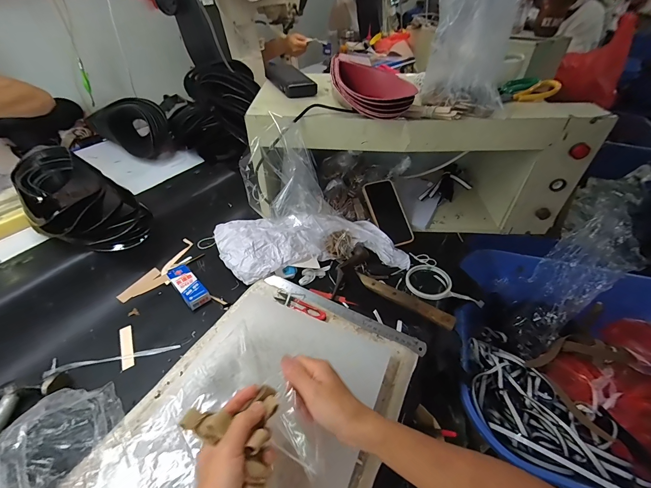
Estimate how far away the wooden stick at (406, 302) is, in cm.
56.3
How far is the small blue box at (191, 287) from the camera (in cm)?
59.4
